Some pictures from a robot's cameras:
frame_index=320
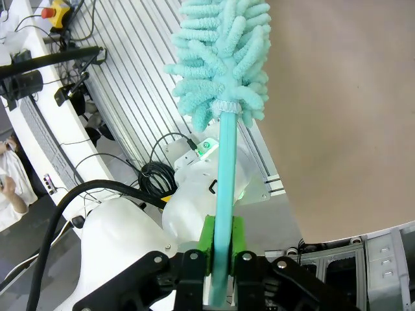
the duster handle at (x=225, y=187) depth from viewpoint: 13.2 cm
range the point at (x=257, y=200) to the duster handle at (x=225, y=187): 50.3 cm
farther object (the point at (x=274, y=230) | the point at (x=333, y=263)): The point at (x=274, y=230)
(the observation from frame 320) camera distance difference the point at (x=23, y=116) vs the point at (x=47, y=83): 13.0 cm
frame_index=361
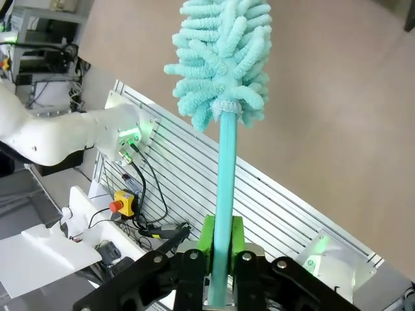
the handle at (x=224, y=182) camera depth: 13.2 cm
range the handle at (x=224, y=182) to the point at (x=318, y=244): 56.0 cm
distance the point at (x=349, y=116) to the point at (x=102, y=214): 85.2 cm
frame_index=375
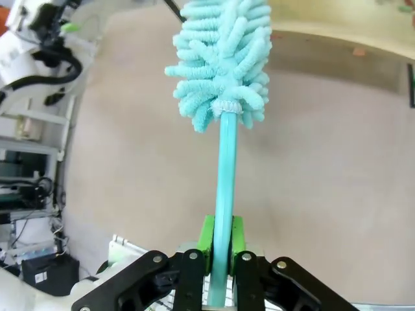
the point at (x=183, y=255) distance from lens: 11.6 cm
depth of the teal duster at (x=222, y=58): 13.1 cm
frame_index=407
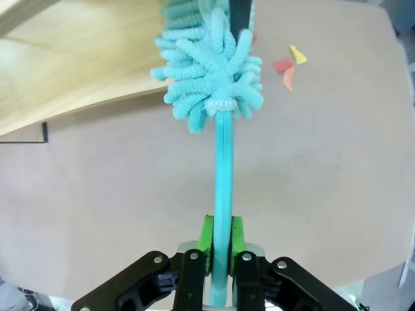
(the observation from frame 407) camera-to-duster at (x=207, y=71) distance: 13.5 cm
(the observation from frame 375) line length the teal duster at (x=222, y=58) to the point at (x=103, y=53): 59.2 cm
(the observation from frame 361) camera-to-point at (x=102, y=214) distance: 82.5 cm
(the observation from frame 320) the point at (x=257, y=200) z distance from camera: 61.1 cm
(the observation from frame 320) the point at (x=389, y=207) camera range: 33.7 cm
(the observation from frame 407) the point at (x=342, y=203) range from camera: 37.8 cm
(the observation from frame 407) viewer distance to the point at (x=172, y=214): 40.7 cm
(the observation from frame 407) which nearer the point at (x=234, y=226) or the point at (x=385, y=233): The point at (x=234, y=226)
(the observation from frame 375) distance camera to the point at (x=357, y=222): 35.0 cm
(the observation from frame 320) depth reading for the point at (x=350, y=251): 126.3 cm
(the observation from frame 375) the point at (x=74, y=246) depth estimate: 177.1 cm
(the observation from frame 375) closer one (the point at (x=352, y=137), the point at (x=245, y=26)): The point at (x=245, y=26)
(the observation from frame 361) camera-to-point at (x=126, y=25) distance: 53.0 cm
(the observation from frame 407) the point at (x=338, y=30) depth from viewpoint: 35.3 cm
